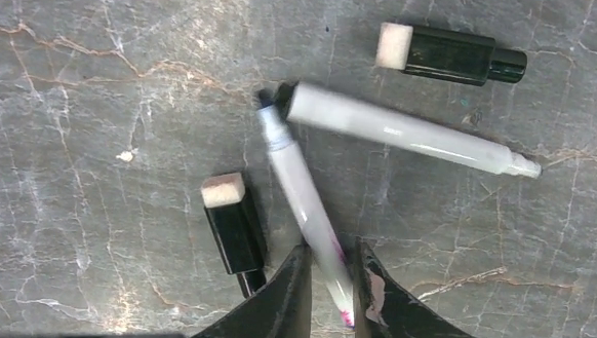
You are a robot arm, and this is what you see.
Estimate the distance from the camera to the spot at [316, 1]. That's 12.4 centimeters.
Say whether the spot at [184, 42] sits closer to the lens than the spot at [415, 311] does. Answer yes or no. no
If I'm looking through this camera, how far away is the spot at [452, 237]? 14.4 centimeters.
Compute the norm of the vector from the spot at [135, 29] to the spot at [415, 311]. The distance is about 10.5 centimeters.
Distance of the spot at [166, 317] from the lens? 16.0 centimeters or so.
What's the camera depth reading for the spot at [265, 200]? Somewhere near 14.3 centimeters.
